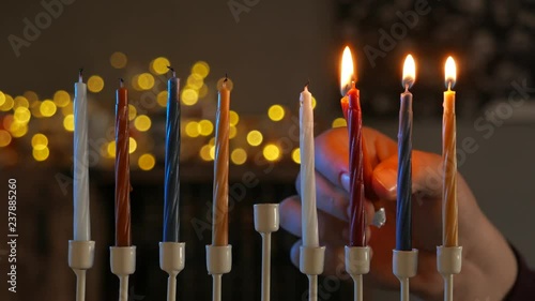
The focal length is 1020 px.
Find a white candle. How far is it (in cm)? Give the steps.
Position in the image: (81, 166)
Endpoints: (79, 76), (81, 239)
Span in pixels = √((81 − 79)² + (239 − 76)²) = 163 px
Actual span ≈ 9.1 cm
Distance = focal length × actual span / span in pixels = 1020 × 9.1 / 163 = 56.9 cm
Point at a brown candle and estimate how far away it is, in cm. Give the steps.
Position in the image: (220, 170)
Endpoints: (218, 245), (225, 78)
Span in pixels = √((225 − 218)² + (245 − 78)²) = 167 px
Actual span ≈ 9.6 cm
Distance = focal length × actual span / span in pixels = 1020 × 9.6 / 167 = 58.6 cm
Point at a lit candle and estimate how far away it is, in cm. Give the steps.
Position in the image: (353, 150)
Endpoints: (347, 47), (360, 244)
Span in pixels = √((360 − 347)² + (244 − 47)²) = 197 px
Actual span ≈ 11.2 cm
Distance = focal length × actual span / span in pixels = 1020 × 11.2 / 197 = 58.0 cm
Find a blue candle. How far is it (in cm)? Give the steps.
Position in the image: (404, 162)
Endpoints: (402, 250), (409, 55)
Span in pixels = √((409 − 402)² + (250 − 55)²) = 195 px
Actual span ≈ 11.1 cm
Distance = focal length × actual span / span in pixels = 1020 × 11.1 / 195 = 58.1 cm
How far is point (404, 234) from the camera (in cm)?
58.9
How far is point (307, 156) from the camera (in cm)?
58.8
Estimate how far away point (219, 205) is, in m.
0.59
